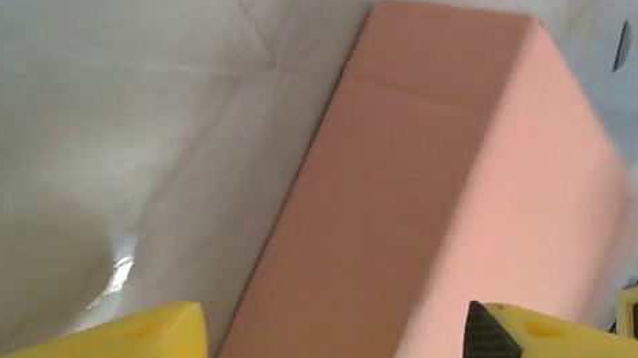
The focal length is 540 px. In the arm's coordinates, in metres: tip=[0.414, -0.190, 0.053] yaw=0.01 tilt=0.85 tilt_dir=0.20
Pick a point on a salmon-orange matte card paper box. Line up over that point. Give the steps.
Salmon-orange matte card paper box: at (461, 177)
Where the gripper would land: (217, 260)
Offset right in the image ≈ 0.030 m
Offset up in the image ≈ 0.021 m
Image right, in the arm's axes = (cos(yaw), sin(yaw)) = (cos(0.01), sin(0.01)) = (1.000, 0.010)
Image up, in the arm's axes = (-sin(yaw), cos(yaw)) = (-0.010, 1.000)
Move = offset right × image right + offset up × image up = 0.030 × (1.000, 0.010) + 0.021 × (-0.010, 1.000) = (0.030, 0.021) m
New position = tip + move = (0.414, -0.190) + (0.030, 0.021) = (0.444, -0.169) m
Length of the move = √(0.030² + 0.021²) = 0.037 m
Lined up before moving (within 0.02 m)? 0.037 ≥ 0.02, so no
